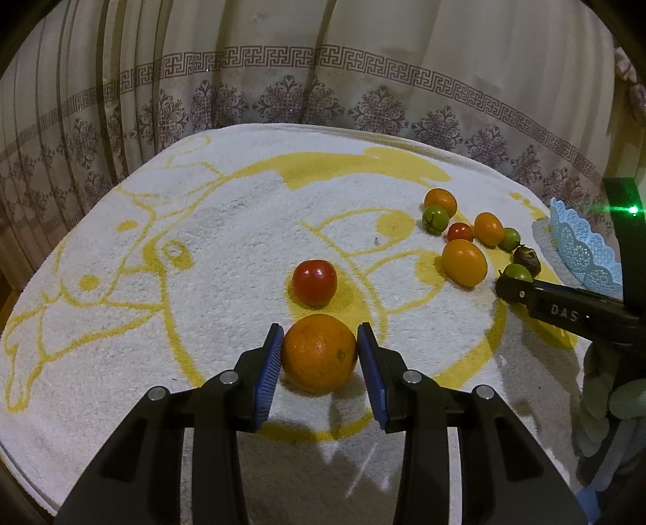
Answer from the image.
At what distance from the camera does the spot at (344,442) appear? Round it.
10 cm.
